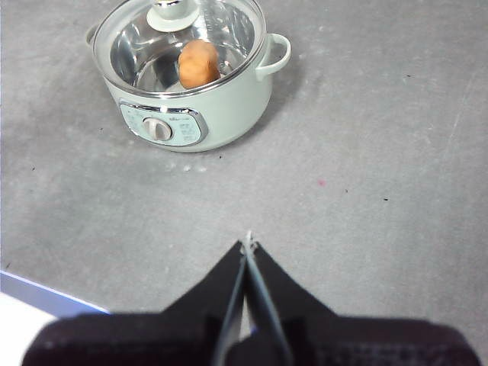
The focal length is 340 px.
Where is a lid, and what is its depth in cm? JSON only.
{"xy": [136, 55], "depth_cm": 54.7}
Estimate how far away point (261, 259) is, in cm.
11.2
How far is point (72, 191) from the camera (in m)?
0.523
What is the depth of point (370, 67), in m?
0.601
